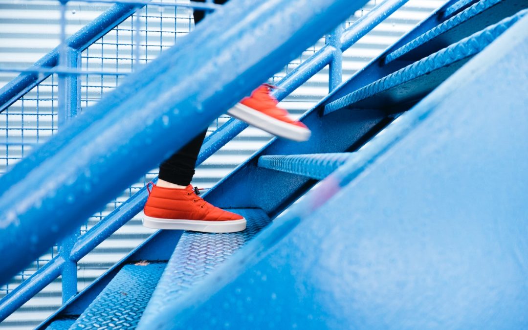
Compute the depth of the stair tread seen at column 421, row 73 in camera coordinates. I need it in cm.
122.3
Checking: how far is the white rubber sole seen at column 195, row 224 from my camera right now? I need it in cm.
138.2
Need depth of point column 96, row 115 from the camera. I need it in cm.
72.8
